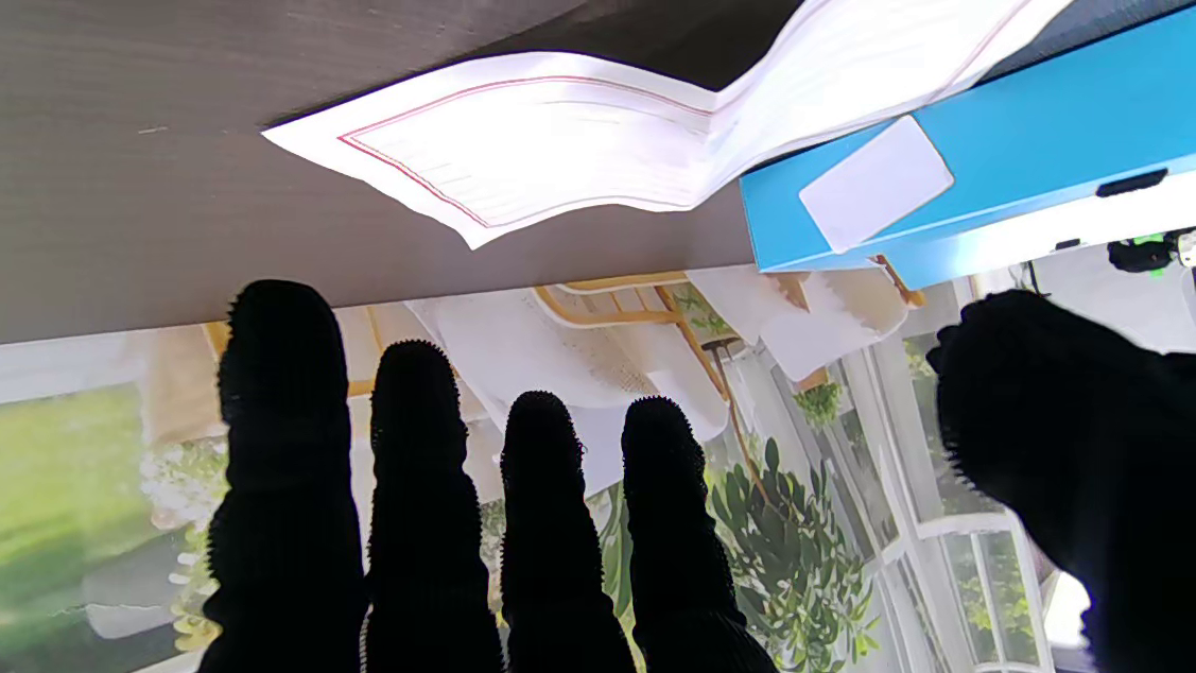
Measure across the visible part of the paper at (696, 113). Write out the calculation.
Actual size ≈ 26.3 cm
Endpoints: (353, 176), (1002, 58)
Size in the image = √((1002 - 353)² + (176 - 58)²) = 660 px
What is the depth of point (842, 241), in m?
0.308
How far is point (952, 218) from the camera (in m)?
0.274
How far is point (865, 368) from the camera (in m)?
1.004
